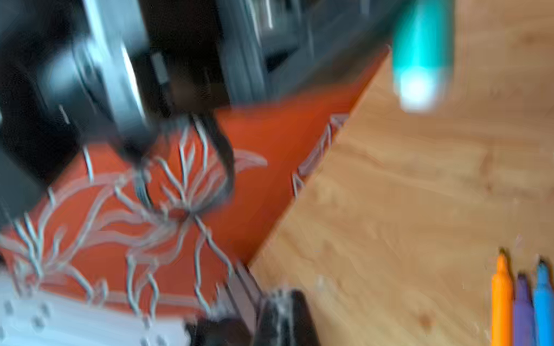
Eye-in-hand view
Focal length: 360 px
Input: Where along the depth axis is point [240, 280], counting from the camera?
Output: Estimated at 66.6 cm.
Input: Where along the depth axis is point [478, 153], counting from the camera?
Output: Estimated at 41.5 cm.
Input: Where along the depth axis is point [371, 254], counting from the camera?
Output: Estimated at 46.4 cm.
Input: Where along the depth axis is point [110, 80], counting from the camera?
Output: Estimated at 8.5 cm.
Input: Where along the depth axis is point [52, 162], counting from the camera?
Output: Estimated at 18.1 cm.
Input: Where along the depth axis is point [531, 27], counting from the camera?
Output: Estimated at 44.9 cm.
